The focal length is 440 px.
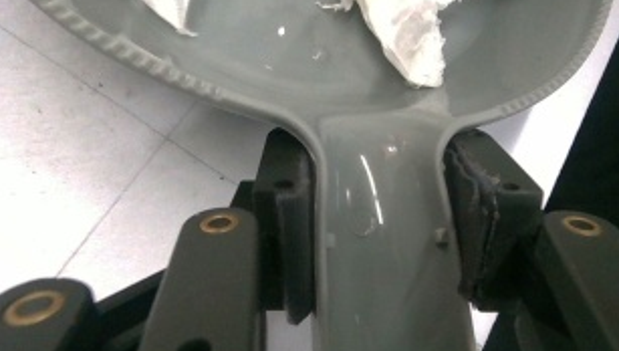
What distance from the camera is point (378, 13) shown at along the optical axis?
0.396ft

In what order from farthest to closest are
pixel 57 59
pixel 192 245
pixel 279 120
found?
pixel 57 59 > pixel 279 120 > pixel 192 245

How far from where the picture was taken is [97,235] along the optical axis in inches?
4.23

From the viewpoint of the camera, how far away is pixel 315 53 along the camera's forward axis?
0.397ft

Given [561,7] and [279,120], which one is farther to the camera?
[561,7]

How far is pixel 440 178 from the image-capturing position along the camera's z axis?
9.0 cm

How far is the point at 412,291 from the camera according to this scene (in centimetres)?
8.0

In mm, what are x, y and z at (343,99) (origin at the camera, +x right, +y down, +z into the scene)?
(9, -20, 116)

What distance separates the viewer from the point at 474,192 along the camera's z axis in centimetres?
7.9

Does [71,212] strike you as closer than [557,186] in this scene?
Yes

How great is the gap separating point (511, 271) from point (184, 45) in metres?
0.09

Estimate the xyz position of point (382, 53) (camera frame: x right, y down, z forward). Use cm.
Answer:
(2.1, -3.4, 12.5)

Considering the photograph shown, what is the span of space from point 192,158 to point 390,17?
0.215ft

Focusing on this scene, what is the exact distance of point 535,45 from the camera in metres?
0.12

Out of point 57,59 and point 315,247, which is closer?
point 315,247

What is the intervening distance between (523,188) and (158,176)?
0.09 metres

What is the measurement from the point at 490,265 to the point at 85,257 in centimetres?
9.0

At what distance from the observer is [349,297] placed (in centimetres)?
8.0

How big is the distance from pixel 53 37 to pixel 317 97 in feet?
0.22

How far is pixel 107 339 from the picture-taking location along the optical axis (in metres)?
0.07

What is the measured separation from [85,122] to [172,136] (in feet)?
0.07

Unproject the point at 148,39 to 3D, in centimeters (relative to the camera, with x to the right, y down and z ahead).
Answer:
(-3.6, -3.1, 10.5)

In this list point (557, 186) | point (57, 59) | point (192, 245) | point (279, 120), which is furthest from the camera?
point (557, 186)
